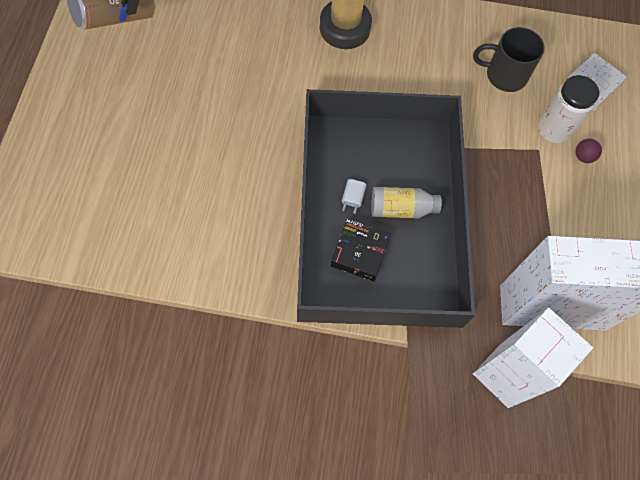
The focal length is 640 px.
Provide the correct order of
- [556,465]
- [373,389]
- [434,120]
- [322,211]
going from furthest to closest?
[373,389] > [434,120] > [322,211] > [556,465]

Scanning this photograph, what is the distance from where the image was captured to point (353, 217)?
1.065m

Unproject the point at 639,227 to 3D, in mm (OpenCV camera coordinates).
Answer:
(539, -21, 1079)

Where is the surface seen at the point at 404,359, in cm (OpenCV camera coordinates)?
(21.8, 30.8, 164.8)

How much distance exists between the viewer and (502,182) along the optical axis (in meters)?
1.102

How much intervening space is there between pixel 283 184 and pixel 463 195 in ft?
0.983

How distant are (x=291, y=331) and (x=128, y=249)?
710 millimetres

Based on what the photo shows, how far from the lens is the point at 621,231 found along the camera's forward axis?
107.5 centimetres

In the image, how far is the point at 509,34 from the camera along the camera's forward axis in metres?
1.133

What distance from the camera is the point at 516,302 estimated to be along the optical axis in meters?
0.944

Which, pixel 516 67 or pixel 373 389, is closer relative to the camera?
pixel 516 67

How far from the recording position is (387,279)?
1026 mm

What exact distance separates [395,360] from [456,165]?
72.5 cm

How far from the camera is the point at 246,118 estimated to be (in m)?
1.134

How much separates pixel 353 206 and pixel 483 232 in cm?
22.1

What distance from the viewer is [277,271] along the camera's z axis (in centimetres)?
102.9

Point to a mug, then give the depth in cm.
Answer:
(507, 68), 111.9 cm

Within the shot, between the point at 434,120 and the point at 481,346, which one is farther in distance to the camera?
the point at 434,120
